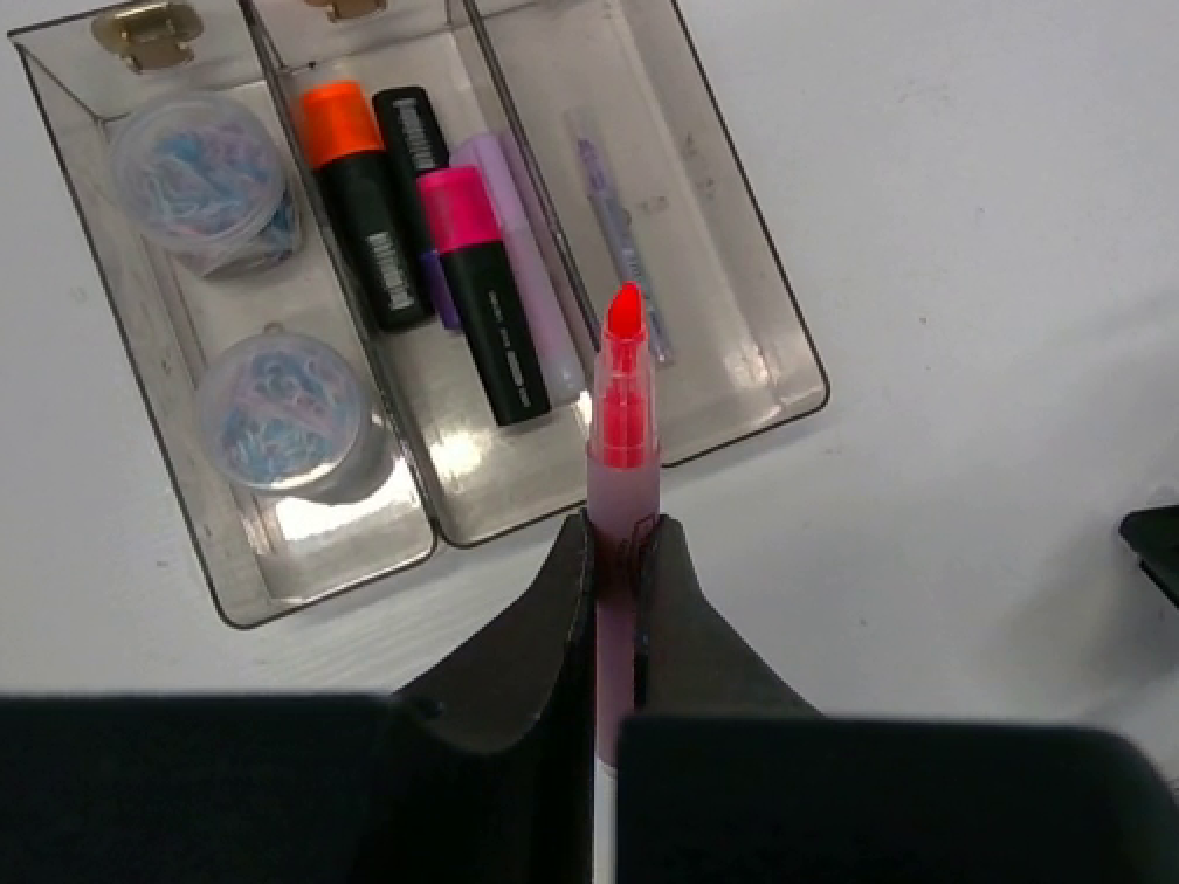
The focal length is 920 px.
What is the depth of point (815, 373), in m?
0.42
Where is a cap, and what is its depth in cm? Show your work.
Location: (338, 118)
Endpoints: (327, 86), (346, 156)
Span in pixels = √((346 − 327)² + (156 − 86)²) = 73 px
Real span ≈ 3.1 cm
Distance from the camera = focal length × real span / span in pixels = 920 × 3.1 / 73 = 39.1 cm
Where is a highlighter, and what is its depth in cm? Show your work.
Location: (464, 223)
Endpoints: (446, 172), (525, 420)
Span in pixels = √((525 − 446)² + (420 − 172)²) = 260 px
Real span ≈ 10.3 cm
Distance from the camera = focal length × real span / span in pixels = 920 × 10.3 / 260 = 36.4 cm
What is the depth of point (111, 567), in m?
0.36
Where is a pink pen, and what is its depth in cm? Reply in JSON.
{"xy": [625, 426], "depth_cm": 12.7}
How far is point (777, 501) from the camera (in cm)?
40.8
